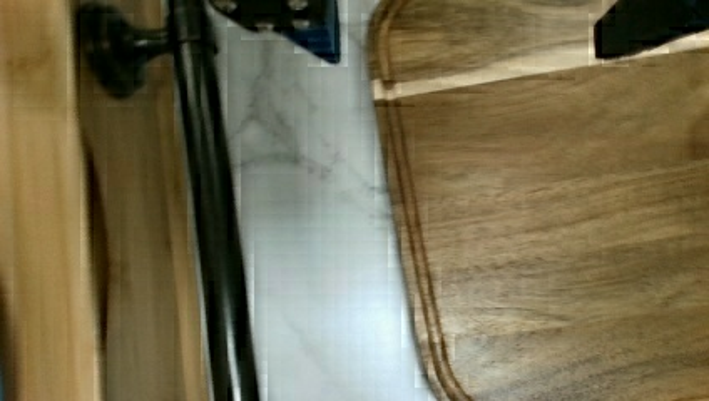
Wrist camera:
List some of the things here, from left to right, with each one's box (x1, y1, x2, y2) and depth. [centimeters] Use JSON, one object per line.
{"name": "black metal rail", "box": [79, 0, 259, 401], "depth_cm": 26.9}
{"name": "wooden cutting board", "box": [370, 0, 709, 401], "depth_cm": 32.4}

